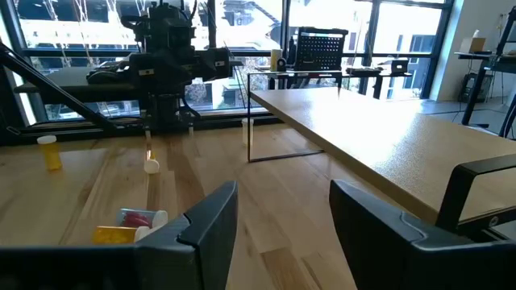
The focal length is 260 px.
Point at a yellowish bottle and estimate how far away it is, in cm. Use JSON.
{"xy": [47, 141], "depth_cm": 47.1}
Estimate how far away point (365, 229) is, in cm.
7.8
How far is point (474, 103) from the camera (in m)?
3.042
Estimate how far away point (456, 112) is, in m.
4.157
